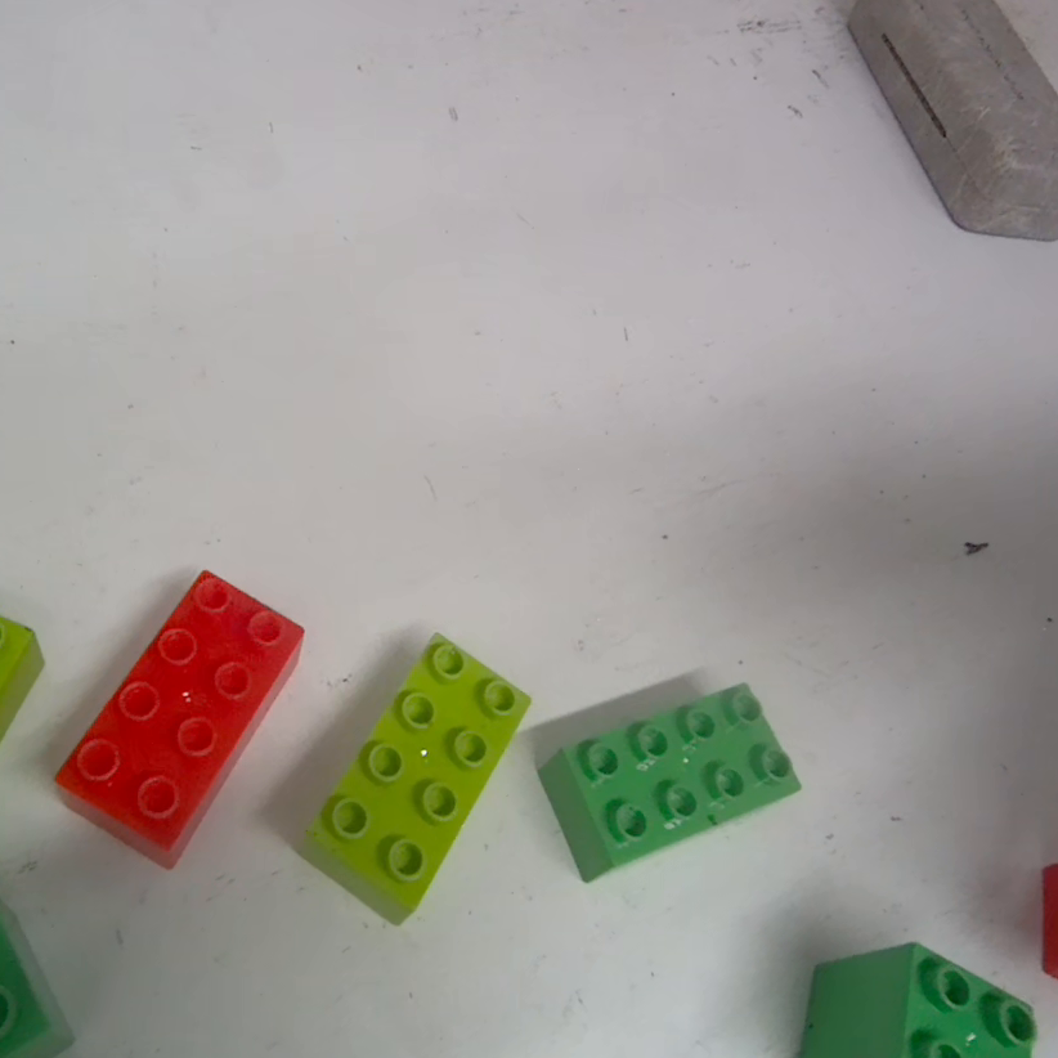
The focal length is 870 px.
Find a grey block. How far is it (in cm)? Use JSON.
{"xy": [1013, 166], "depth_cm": 39.2}
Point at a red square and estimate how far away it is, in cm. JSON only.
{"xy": [147, 767], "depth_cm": 20.7}
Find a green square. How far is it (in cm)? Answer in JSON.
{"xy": [901, 1013], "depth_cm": 20.0}
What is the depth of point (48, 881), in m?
0.209
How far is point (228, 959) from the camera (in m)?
0.209
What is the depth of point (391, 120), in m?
0.360
